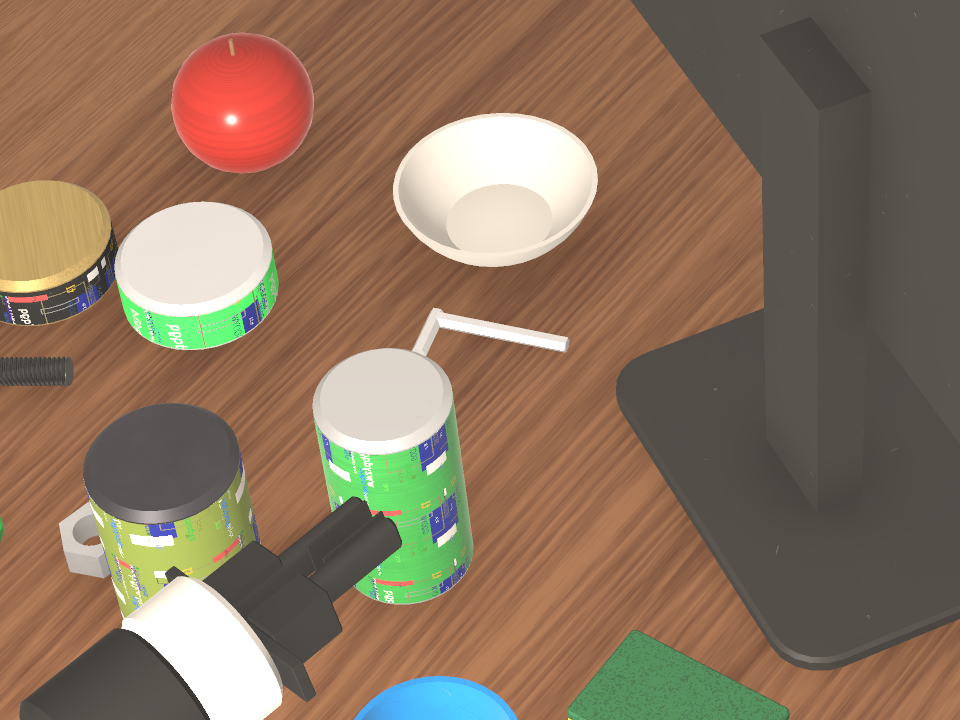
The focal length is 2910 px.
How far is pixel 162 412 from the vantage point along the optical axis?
1376 millimetres

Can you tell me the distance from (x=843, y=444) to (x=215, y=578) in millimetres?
319

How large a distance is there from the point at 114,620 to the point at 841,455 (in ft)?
1.20

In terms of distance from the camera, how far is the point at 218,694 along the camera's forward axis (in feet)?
4.04

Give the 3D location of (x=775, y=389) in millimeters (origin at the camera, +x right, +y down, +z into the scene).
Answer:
(145, 14, 1423)

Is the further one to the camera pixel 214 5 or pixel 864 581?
pixel 214 5

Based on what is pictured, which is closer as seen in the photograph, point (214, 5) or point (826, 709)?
point (826, 709)

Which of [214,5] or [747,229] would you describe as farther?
[214,5]

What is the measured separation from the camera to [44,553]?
146.7cm

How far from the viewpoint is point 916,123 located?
120.6cm

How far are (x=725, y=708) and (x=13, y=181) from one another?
1.56 meters

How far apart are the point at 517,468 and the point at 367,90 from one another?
304 mm

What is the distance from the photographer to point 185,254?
1.55 metres

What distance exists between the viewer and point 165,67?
112.05 inches

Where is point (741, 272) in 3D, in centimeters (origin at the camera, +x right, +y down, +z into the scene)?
(14.0, -4.7, 155.8)

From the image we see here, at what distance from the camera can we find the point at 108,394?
5.042 ft

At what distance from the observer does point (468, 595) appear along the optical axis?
1.43 meters
